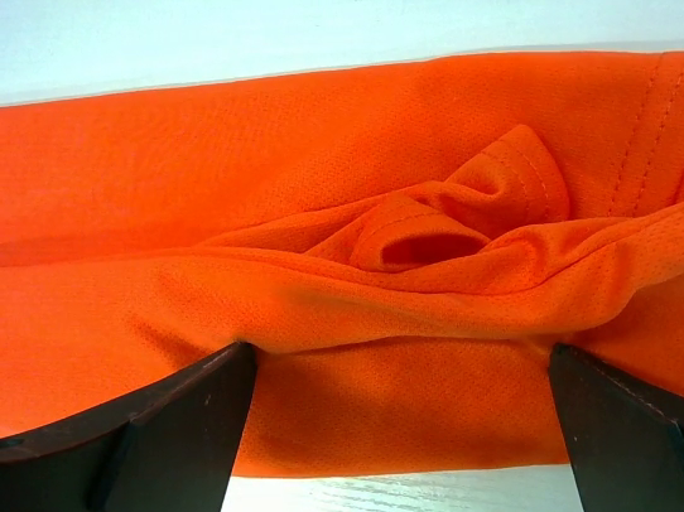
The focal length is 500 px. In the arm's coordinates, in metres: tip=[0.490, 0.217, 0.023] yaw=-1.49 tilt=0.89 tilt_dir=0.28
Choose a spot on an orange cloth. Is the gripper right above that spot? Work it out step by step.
Orange cloth: at (401, 227)
Spot straight below the gripper: (399, 355)
Offset right in the picture ≈ 0.003 m
Offset up in the picture ≈ 0.038 m
Picture right, in the arm's axes = (cos(yaw), sin(yaw)) = (cos(-1.49), sin(-1.49)) = (0.081, -0.997)
Picture up, in the arm's axes = (-sin(yaw), cos(yaw)) = (0.997, 0.081)
Move = offset right × picture right + offset up × picture up = 0.003 × (0.081, -0.997) + 0.038 × (0.997, 0.081) = (0.038, 0.000) m
Target = tip + move = (0.490, 0.217) + (0.038, 0.000) = (0.528, 0.217) m
Distance to move = √(0.038² + 0.000²) = 0.038 m
Lined up (within 0.02 m)? 0.038 ≥ 0.02, so no
